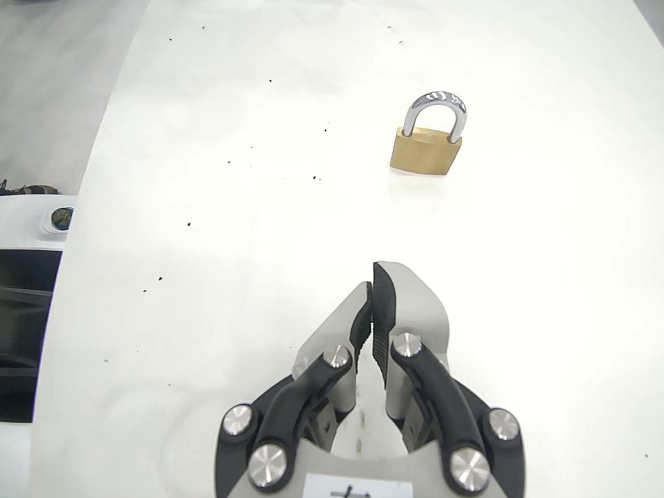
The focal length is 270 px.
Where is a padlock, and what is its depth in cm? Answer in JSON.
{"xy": [420, 150], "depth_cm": 19.2}
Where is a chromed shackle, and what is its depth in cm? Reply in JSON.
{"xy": [438, 98], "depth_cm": 15.6}
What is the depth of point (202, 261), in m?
0.182
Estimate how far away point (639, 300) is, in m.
0.186
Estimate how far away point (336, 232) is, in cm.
19.0
